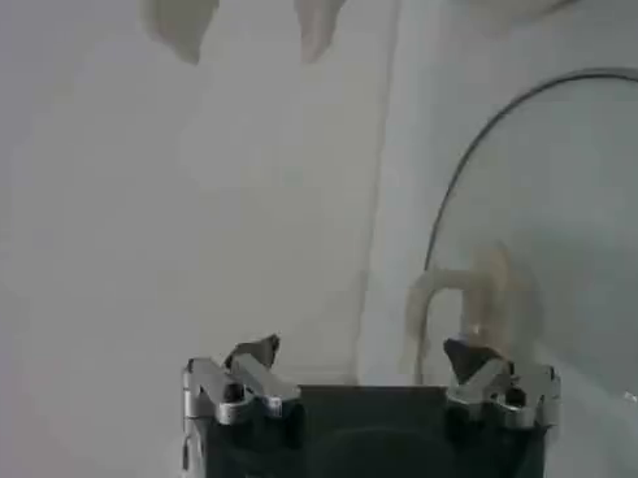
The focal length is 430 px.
Input: Which is at less depth: the spot at pixel <582, 59> or the spot at pixel <116, 361>? Answer in a sentence.
Output: In the comparison between the spot at pixel <582, 59> and the spot at pixel <116, 361>, the closer to the camera is the spot at pixel <582, 59>.
Input: Which is at less depth: the spot at pixel <424, 187> or the spot at pixel <104, 424>? Answer in a sentence.
Output: In the comparison between the spot at pixel <424, 187> and the spot at pixel <104, 424>, the closer to the camera is the spot at pixel <424, 187>.
Input: Which is at less depth: the spot at pixel <64, 234> or the spot at pixel <237, 411>? Answer in a sentence.
Output: In the comparison between the spot at pixel <64, 234> and the spot at pixel <237, 411>, the closer to the camera is the spot at pixel <237, 411>.
Input: How far from the camera would you say the spot at pixel <555, 211> is? Answer in a sentence.
Output: The distance between the camera and the spot at pixel <555, 211> comes out to 20.8 cm.
Input: Report the point-to-point distance between the spot at pixel <582, 59> and the spot at pixel <424, 187>. Answer in a sentence.
Output: In the real scene, the spot at pixel <582, 59> and the spot at pixel <424, 187> are separated by 20.0 cm, point to point.
